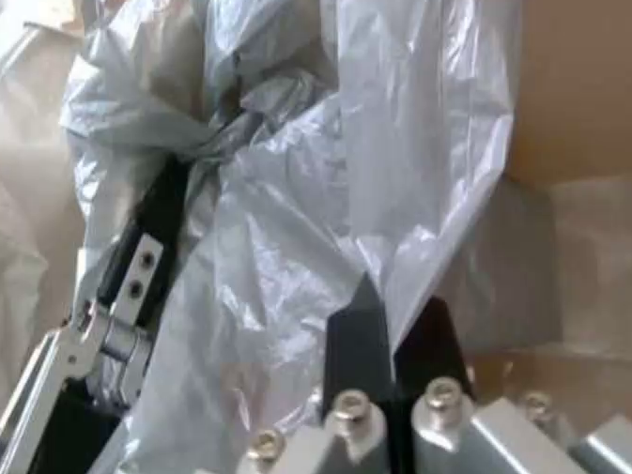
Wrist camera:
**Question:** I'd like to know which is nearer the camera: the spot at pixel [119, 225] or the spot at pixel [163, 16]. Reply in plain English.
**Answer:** Comparing how far the spot at pixel [119, 225] and the spot at pixel [163, 16] are from the camera, the nearer is the spot at pixel [163, 16].

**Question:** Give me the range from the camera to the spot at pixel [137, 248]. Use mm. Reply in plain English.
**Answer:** The camera sees the spot at pixel [137, 248] at a depth of 198 mm.

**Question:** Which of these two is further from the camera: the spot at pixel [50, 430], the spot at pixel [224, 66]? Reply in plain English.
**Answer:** Between the spot at pixel [50, 430] and the spot at pixel [224, 66], the object deeper in the scene is the spot at pixel [50, 430].

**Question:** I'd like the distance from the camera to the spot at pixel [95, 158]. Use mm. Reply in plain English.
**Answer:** The spot at pixel [95, 158] lies at roughly 195 mm from the camera.

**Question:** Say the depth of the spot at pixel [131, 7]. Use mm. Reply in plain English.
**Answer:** The camera sees the spot at pixel [131, 7] at a depth of 174 mm.

